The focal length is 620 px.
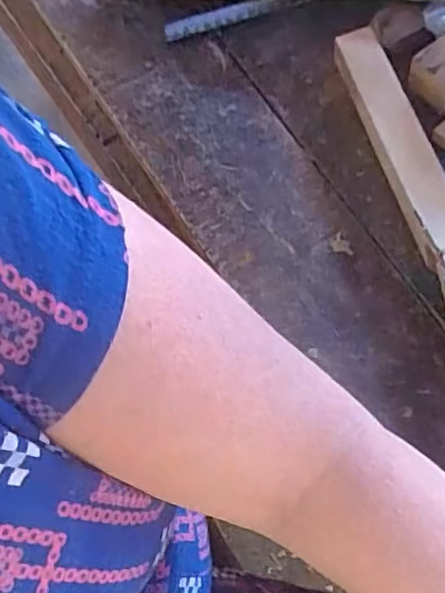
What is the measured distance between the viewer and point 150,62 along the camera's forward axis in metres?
0.635

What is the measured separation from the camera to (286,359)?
223mm

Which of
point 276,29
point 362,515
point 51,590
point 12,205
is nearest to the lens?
point 12,205

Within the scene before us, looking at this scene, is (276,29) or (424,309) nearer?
(424,309)

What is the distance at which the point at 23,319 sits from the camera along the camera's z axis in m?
0.163

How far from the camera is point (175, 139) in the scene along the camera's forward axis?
0.579 meters

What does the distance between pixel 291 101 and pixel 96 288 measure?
0.444m

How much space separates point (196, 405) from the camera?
0.194 metres

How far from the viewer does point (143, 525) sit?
0.232 m

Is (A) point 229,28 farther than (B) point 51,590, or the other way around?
(A) point 229,28

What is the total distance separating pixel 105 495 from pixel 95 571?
28 mm

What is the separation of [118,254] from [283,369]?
0.237 ft

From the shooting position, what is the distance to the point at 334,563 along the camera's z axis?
0.239 m

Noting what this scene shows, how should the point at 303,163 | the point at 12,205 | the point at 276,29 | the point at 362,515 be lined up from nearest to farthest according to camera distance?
the point at 12,205, the point at 362,515, the point at 303,163, the point at 276,29

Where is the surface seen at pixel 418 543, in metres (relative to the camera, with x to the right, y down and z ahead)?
(0.077, 0.096, 0.226)

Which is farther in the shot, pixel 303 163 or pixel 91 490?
pixel 303 163

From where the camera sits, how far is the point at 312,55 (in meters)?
0.588

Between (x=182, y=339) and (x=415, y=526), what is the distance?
12.0 cm

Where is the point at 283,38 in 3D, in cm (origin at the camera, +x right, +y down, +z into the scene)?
(5.6, -21.9, 60.5)

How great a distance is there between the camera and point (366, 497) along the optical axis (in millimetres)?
223

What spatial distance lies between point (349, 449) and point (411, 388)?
213 mm

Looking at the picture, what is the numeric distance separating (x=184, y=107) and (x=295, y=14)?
131mm

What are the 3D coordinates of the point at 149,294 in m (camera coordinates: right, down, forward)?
(-0.021, 0.001, 0.186)
